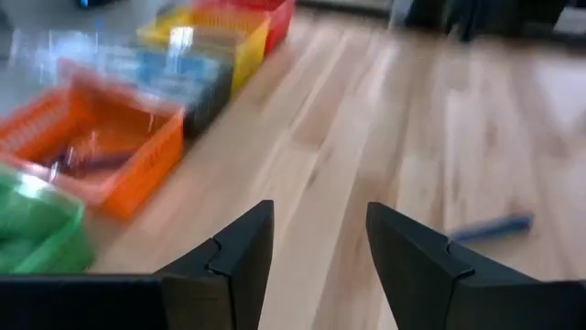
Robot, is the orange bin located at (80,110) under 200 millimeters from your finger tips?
no
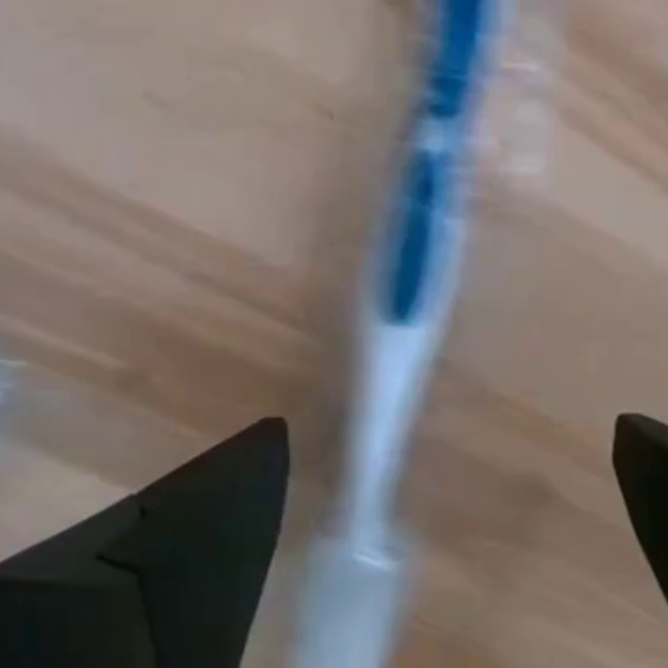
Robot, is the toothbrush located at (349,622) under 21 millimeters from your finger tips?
no
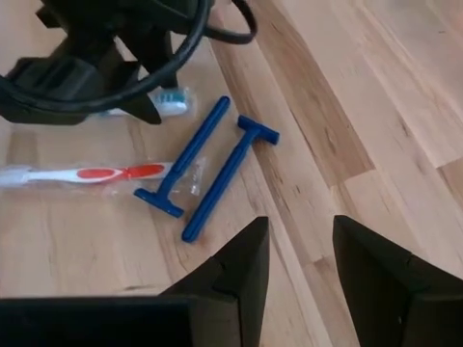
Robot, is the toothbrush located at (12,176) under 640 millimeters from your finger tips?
yes
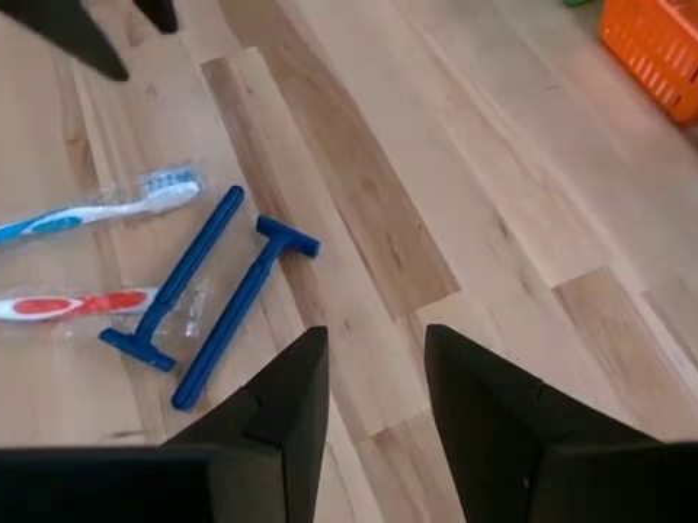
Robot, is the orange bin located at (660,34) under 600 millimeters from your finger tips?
yes
